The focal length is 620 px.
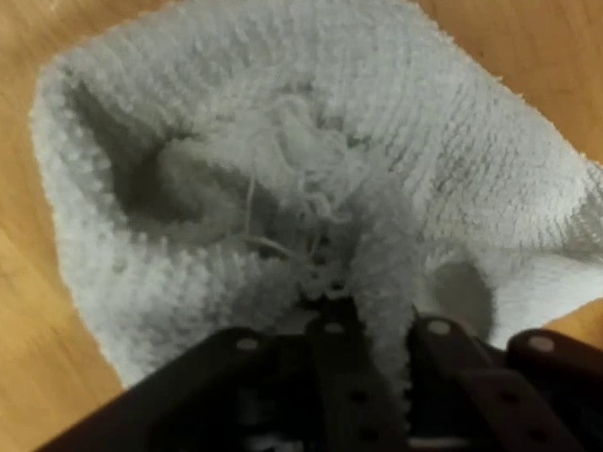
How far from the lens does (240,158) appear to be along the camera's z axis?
0.145m

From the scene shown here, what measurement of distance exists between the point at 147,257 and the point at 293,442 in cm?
5.0

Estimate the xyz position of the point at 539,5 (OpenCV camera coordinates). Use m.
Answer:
(0.085, -0.080, 0.233)

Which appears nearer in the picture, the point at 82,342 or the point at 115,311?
the point at 115,311

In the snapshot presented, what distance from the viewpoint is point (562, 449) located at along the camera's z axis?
9.0cm

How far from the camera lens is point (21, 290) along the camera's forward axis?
23.5 cm

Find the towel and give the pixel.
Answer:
(337, 138)

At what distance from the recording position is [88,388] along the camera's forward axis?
260 mm

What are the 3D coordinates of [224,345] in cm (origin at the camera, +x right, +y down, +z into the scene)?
(-1.5, 2.3, 11.8)

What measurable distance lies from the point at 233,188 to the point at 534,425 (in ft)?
0.266

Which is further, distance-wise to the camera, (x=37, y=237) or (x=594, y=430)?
(x=37, y=237)

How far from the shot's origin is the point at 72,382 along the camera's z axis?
0.256 meters

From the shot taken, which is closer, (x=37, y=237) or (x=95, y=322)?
(x=95, y=322)

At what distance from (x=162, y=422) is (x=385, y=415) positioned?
0.113 feet

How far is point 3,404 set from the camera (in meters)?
0.255

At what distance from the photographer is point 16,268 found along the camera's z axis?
231 mm

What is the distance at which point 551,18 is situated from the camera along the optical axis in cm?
23.6

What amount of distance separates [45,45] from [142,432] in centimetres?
15.6
